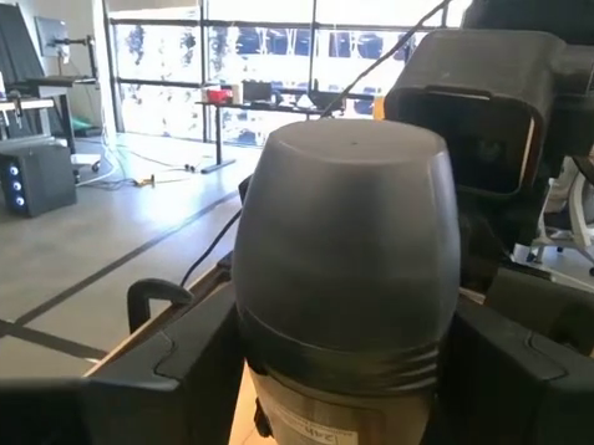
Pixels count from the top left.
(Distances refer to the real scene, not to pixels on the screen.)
What is the distance between the spot at pixel (x=55, y=239) and the spot at pixel (x=59, y=30), measured point to point? Write numbers in words.
two hundred fifty-one centimetres

Now find how far the spot at pixel (x=253, y=134) is from the spot at pixel (x=587, y=349). Write numbers in words.
four hundred eighty-four centimetres

Depth estimate for the spot at pixel (x=253, y=134), please. Write numbers in words.
four hundred seventy-nine centimetres

